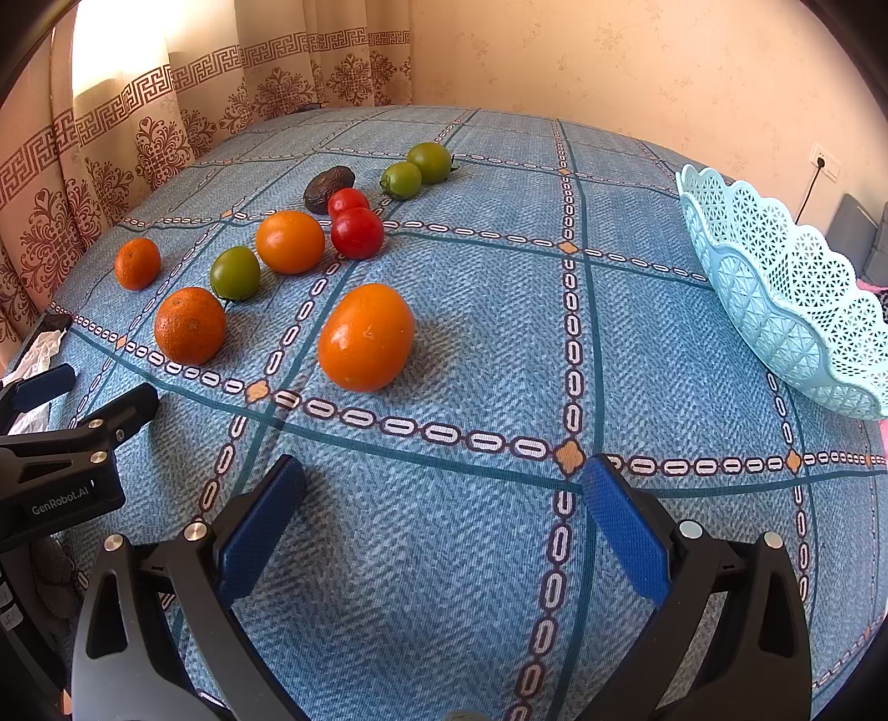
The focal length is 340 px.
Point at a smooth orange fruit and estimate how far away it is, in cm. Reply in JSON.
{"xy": [365, 341], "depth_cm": 11.0}
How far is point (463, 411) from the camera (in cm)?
12.5
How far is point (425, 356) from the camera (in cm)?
14.1
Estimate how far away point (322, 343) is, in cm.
11.6
